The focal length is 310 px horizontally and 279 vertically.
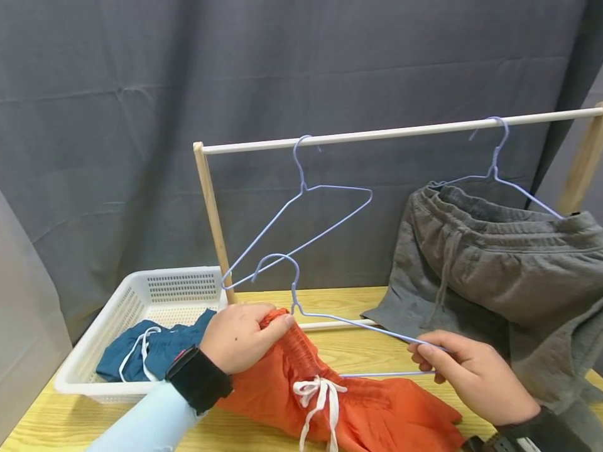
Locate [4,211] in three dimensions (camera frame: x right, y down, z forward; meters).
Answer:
(-0.471, -0.025, 0.423)

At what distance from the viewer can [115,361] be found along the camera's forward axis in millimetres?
527

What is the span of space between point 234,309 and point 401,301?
47.4cm

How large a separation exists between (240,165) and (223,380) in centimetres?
50.5

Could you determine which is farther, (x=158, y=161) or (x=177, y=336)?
(x=158, y=161)

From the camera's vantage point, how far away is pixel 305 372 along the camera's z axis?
41.3 cm

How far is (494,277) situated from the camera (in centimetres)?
52.7

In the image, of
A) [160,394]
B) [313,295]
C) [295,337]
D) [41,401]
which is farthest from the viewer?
[313,295]

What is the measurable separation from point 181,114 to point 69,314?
1.771 feet

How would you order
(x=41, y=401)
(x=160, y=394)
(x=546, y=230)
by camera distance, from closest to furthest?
(x=160, y=394) < (x=546, y=230) < (x=41, y=401)

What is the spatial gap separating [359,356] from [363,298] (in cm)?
18.4

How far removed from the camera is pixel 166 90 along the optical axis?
1.888 feet

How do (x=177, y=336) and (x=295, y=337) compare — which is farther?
(x=177, y=336)

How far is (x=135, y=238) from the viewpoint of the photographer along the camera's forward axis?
0.715 meters

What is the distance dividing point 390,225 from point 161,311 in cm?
61.0

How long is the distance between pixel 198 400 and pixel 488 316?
0.571m

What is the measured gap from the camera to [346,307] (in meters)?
0.755

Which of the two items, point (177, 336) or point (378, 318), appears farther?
point (378, 318)

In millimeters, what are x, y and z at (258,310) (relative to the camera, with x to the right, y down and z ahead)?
(-56, 122, 398)

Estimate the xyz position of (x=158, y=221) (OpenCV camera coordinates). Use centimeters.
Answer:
(-34.5, -1.2, 70.3)

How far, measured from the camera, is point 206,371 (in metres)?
0.337

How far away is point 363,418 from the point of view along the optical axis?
0.460 metres

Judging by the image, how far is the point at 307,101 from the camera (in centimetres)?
62.4
